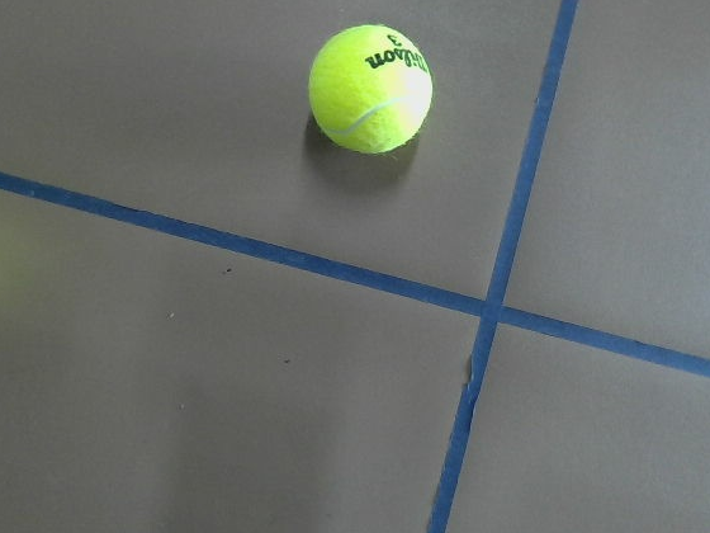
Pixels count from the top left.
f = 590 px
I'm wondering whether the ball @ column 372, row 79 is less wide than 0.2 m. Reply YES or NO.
YES
